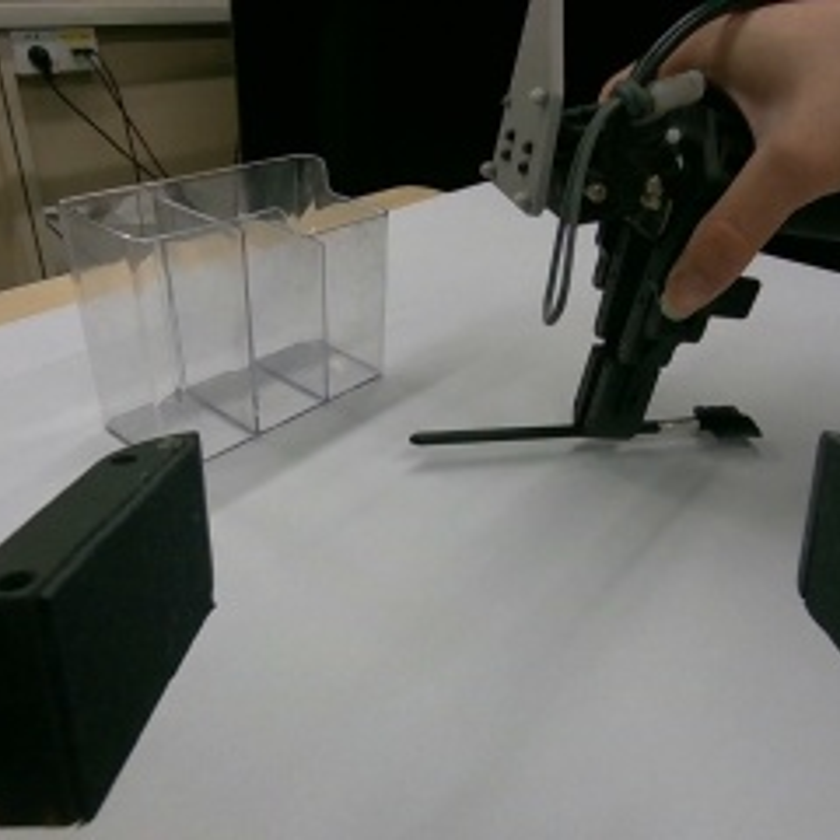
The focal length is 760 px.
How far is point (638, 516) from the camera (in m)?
0.311
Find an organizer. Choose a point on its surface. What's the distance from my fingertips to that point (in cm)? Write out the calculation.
Where the fingertips would meet: at (512, 470), depth: about 11.4 cm
Organizer: at (229, 257), depth: about 28.7 cm
Ahead = object depth - fingertip depth = 28.7 - 11.4 = 17.3 cm
Right of the fingertips: about -9.2 cm
Down from the fingertips: about -6.9 cm
Distance = sqrt(ahead^2 + right^2 + down^2) = sqrt(17.3^2 + (-9.2)^2 + (-6.9)^2) = 20.8 cm
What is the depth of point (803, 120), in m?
0.241
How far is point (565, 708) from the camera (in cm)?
22.8
